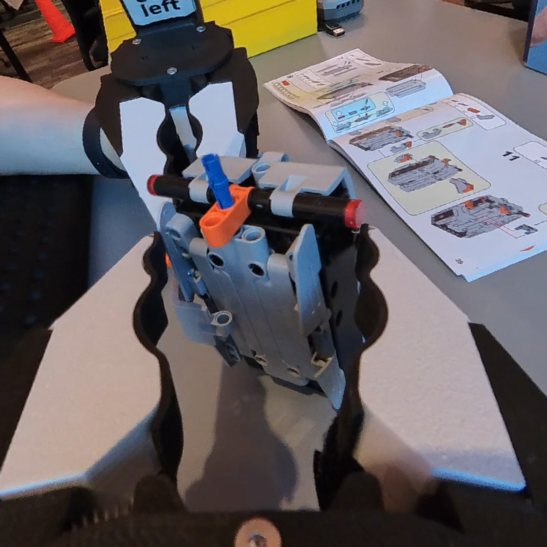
Quick one: depth of the grey brick-built assembly located at [263, 298]? Use a full sentence.
Seen from the camera, the grey brick-built assembly located at [263, 298] lies at a depth of 0.135 m.
What's nearer the camera in this picture, the bench located at [512, 330] or the orange connector located at [226, 218]? Use a full sentence.
In this photo, of the bench located at [512, 330] and the orange connector located at [226, 218], the one closer to the camera is the orange connector.
What's farther from the viewpoint: the open instruction booklet located at [455, 168] or the black axle located at [253, 197]? Use a full sentence.
Between the open instruction booklet located at [455, 168] and the black axle located at [253, 197], the object deeper in the scene is the open instruction booklet.
what depth is the spot at [69, 364] at
Use a full sentence.
In this image, the depth of the spot at [69, 364] is roughly 0.080 m.
Find which of the blue pin located at [218, 182] and the spot at [132, 470] lies farther from the camera. Use a full sentence.
Out of the blue pin located at [218, 182] and the spot at [132, 470], the one further from the camera is the blue pin located at [218, 182].
How much extra depth does the spot at [223, 285] have over the spot at [480, 396]? Use a full sentence.
The depth gap between the spot at [480, 396] and the farther spot at [223, 285] is 0.067 m.
Please report the distance between the lens and the spot at [179, 68]. Use a full sentence.
Relative to the camera, the spot at [179, 68] sits at a depth of 0.224 m.
checking depth order, the spot at [40, 243] or the spot at [86, 79] nearer the camera? Use a full sentence.
Of the spot at [40, 243] and the spot at [86, 79], the lower depth value goes to the spot at [40, 243].
